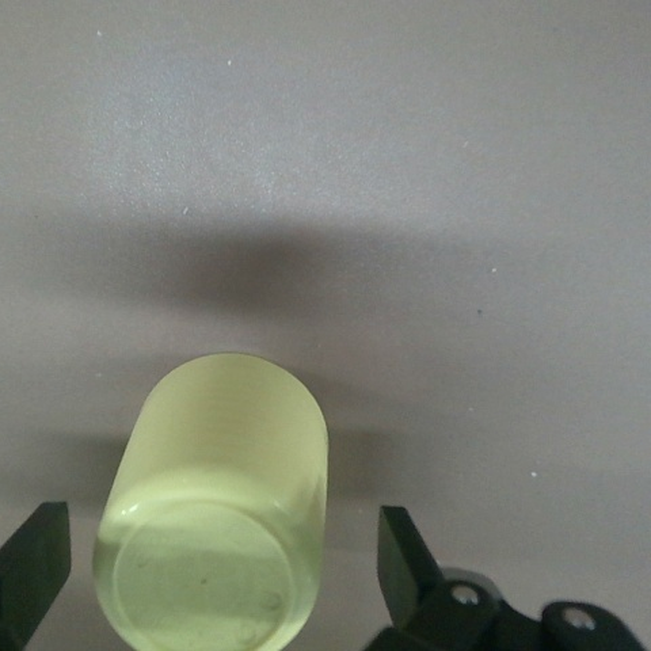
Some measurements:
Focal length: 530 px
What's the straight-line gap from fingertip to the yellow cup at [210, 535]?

44 millimetres

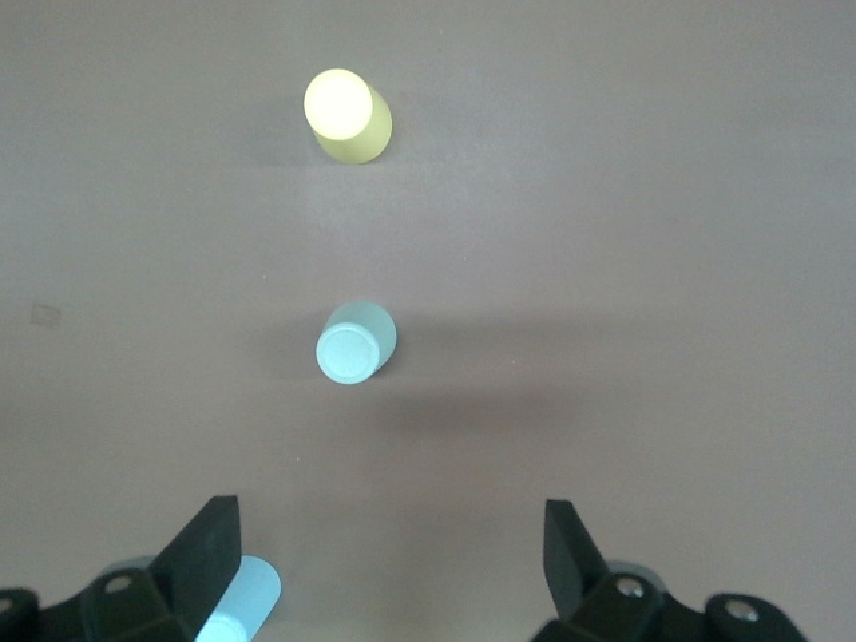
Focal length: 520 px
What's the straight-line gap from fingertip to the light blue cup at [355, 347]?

303 millimetres

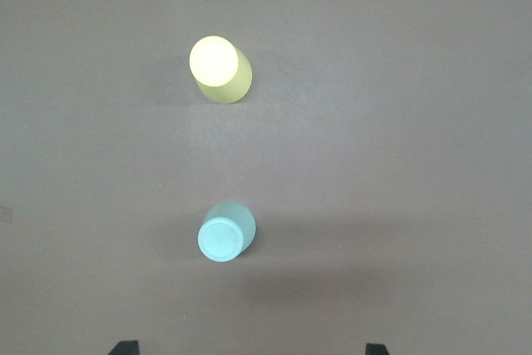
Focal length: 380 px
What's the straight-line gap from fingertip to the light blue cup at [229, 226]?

312 millimetres

